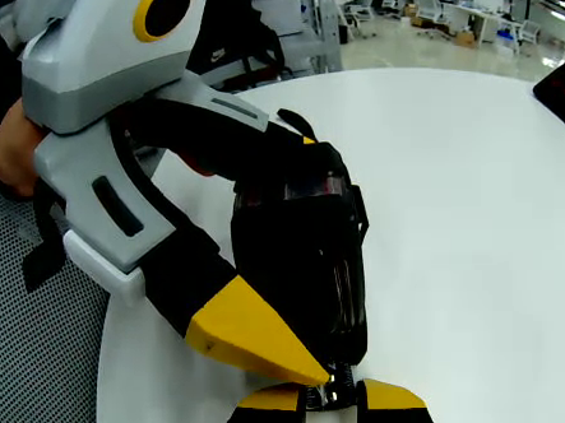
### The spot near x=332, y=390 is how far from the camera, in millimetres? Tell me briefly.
97 mm.

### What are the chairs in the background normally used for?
They are normally used for sitting on, such as when working at a desk.

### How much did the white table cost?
Can't tell from the photo.

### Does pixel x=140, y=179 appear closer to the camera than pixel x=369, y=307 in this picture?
Yep

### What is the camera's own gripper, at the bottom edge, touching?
Its yellow-and-black fingertips seem to be closed around a small, dark, shiny part at the bottom of a black object.

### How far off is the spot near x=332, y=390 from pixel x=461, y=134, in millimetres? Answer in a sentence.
It comes to 258 mm.

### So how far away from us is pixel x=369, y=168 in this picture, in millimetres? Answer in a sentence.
It's 212 mm away.

